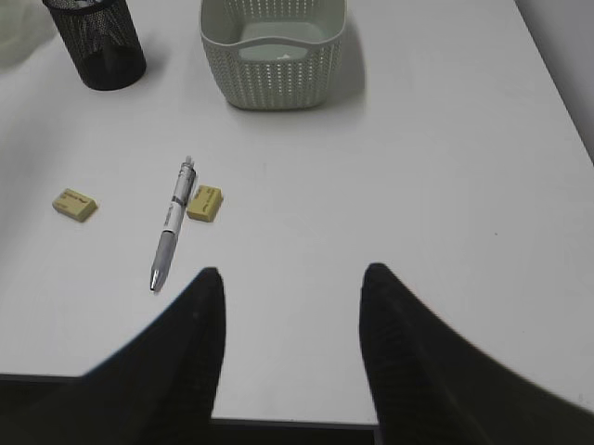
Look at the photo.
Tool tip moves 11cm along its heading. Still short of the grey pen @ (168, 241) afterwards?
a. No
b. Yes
b.
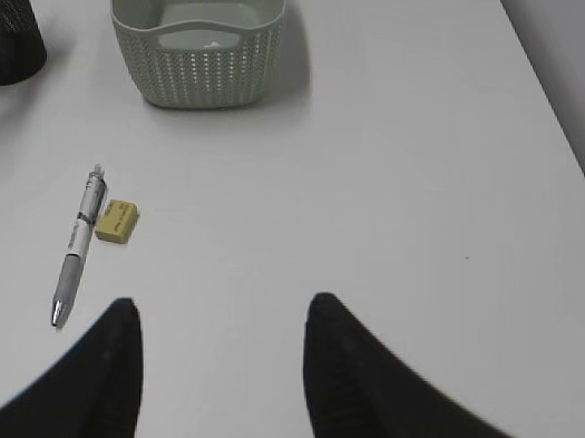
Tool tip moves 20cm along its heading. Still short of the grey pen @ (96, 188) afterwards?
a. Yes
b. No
a.
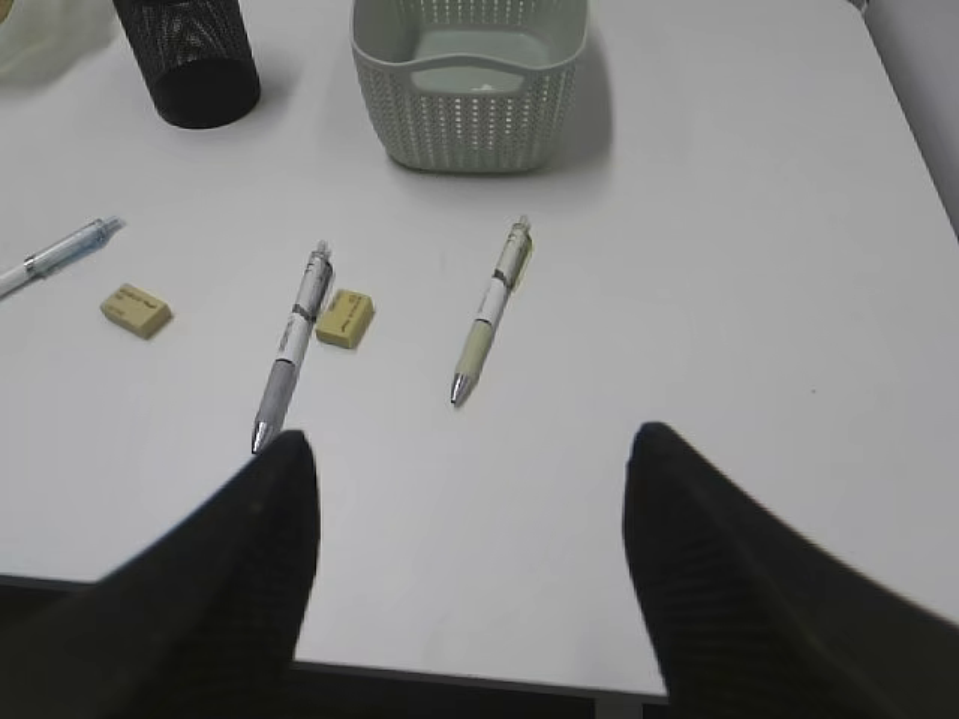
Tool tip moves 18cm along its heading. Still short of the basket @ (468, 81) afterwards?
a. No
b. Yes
b.
